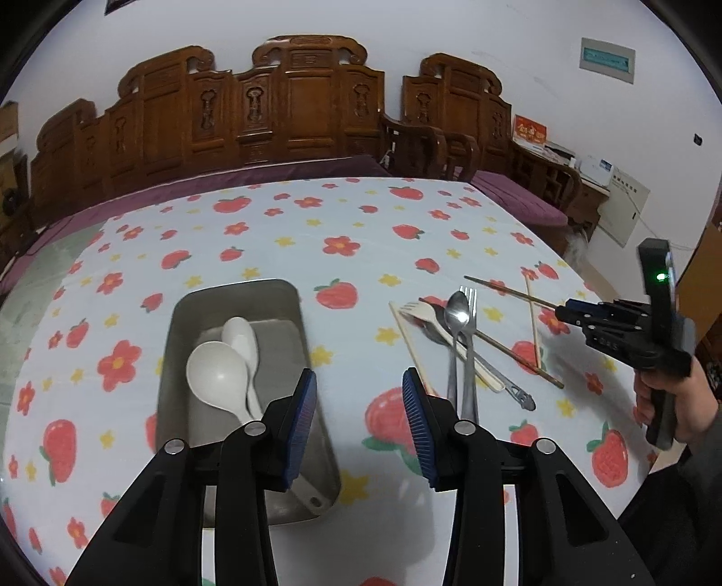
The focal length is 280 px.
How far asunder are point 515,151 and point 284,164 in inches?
49.69

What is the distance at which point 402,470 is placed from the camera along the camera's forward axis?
0.622 ft

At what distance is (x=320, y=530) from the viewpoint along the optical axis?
150mm

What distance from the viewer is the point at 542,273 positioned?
16.29 inches

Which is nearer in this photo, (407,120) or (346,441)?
(346,441)

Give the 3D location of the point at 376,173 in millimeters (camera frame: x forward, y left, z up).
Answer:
(1005, -63, 525)

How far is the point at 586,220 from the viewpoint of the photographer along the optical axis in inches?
47.90

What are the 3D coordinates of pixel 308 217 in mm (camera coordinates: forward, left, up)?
(465, 91, 157)

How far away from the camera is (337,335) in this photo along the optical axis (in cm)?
28.4

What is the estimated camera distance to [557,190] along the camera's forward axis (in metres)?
1.03

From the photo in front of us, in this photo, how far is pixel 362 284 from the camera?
1.129ft

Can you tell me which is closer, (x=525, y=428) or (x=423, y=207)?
(x=525, y=428)

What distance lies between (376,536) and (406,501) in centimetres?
3.7

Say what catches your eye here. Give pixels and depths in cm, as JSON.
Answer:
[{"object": "steel spoon", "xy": [456, 311], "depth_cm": 27.9}, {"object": "grey metal tray", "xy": [181, 325], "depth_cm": 22.2}, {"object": "pale plastic fork", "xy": [420, 311], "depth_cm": 29.2}, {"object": "pale chopstick", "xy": [409, 338], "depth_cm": 28.6}]

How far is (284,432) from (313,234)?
38.1 cm

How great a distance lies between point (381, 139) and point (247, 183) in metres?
0.66

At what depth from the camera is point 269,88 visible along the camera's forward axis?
2.942 feet

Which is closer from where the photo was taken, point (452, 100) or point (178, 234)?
point (178, 234)
